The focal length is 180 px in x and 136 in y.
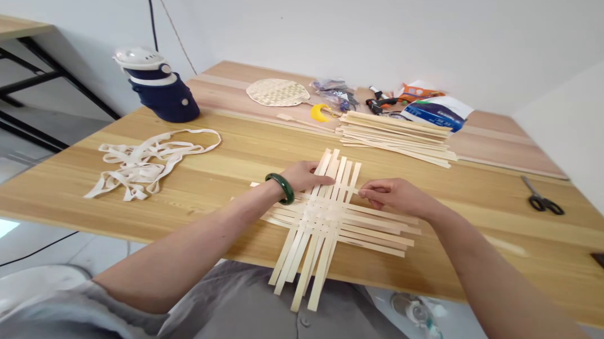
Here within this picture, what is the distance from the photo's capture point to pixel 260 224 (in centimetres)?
32.2

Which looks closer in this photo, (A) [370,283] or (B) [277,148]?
(A) [370,283]

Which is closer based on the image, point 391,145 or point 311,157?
point 311,157

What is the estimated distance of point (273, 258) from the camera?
0.962ft

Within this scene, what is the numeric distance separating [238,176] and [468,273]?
15.54 inches

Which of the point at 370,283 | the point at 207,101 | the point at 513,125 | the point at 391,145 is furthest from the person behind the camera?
the point at 513,125

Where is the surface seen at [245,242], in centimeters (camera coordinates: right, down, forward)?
(-9.0, 15.6, 30.4)

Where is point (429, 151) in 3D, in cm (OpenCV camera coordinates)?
(36.1, -6.6, 47.9)

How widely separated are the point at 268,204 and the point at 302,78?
66.0 cm

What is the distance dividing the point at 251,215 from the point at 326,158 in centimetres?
18.2

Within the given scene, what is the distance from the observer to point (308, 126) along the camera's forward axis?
0.492m

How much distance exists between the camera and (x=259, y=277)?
30.2 cm

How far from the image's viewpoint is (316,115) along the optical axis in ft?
1.754

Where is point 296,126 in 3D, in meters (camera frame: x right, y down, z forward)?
(-0.015, -0.162, 0.491)

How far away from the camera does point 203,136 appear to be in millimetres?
434

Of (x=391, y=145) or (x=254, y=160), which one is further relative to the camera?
(x=391, y=145)

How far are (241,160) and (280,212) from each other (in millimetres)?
179

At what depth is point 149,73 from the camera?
1.160 feet

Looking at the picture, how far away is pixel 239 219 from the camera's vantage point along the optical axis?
232 mm

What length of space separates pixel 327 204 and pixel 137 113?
0.559 metres

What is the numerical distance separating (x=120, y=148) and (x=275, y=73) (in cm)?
57.3

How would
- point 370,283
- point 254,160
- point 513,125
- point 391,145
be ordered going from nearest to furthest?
point 370,283, point 254,160, point 391,145, point 513,125

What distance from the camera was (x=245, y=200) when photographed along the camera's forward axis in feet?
0.785
